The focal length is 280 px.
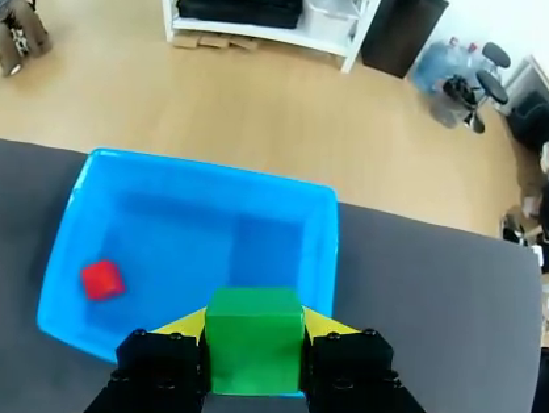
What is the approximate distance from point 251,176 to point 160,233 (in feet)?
0.372

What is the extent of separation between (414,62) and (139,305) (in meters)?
2.066

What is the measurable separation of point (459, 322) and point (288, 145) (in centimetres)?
105.7

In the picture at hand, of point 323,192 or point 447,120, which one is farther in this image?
point 447,120

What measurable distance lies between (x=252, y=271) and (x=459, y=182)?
1548 mm

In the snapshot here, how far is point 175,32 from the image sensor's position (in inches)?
55.33

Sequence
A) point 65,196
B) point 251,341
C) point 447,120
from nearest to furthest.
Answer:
point 251,341 < point 65,196 < point 447,120

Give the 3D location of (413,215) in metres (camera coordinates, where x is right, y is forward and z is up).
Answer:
(0.655, 1.201, -0.038)

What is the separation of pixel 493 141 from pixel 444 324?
2058mm

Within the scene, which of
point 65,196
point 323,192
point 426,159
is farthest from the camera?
point 426,159

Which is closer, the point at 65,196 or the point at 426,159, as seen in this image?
the point at 65,196

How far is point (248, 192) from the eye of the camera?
0.244m

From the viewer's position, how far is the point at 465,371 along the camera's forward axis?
0.250 meters

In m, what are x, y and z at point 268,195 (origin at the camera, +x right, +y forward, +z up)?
(-0.005, 0.244, 0.010)

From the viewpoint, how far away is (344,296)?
0.885ft

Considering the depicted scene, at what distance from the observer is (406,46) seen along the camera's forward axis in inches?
53.54

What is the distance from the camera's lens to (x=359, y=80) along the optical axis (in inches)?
59.29

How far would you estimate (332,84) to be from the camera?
144.6 centimetres

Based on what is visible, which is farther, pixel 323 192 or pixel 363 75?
pixel 363 75

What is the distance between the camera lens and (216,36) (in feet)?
4.627

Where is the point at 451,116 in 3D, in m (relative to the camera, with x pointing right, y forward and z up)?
(1.126, 1.445, 0.573)

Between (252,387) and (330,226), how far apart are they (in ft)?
0.500

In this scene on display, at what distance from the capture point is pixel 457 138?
1.492 meters
